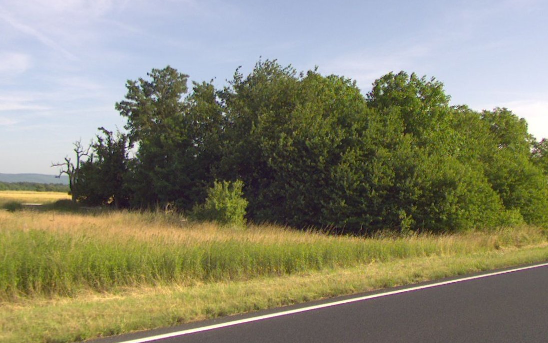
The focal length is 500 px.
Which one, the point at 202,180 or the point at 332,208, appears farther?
the point at 202,180

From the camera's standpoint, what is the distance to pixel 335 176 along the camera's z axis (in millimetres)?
30533

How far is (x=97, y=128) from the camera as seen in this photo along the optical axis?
48.5m

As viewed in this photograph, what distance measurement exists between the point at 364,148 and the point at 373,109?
9.38ft

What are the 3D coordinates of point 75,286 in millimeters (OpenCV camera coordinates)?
(-4070, 2267, 9857)

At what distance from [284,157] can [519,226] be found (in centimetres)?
1387

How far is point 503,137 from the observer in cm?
5095

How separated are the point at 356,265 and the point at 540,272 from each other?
4.63m

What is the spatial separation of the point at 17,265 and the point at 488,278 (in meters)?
9.73

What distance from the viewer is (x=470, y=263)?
12.8 metres

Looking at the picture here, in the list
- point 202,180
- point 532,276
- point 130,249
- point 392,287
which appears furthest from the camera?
point 202,180

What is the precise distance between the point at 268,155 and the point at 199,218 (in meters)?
8.46

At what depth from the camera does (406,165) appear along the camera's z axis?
28.6 meters

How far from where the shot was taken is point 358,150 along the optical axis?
101 feet

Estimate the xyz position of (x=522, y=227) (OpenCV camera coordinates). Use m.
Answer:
(13.45, 2.96, 27.81)

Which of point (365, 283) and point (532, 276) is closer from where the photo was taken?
point (365, 283)

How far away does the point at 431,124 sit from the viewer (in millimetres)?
33917

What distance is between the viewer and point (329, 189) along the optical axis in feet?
99.9

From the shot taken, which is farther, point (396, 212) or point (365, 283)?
point (396, 212)

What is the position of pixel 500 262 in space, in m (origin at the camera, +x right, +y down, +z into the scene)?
(5.95, 2.31, 13.40)

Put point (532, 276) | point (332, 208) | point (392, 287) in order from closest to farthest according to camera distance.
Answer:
point (392, 287), point (532, 276), point (332, 208)

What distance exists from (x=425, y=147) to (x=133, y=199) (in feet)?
87.1

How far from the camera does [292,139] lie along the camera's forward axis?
33208 mm
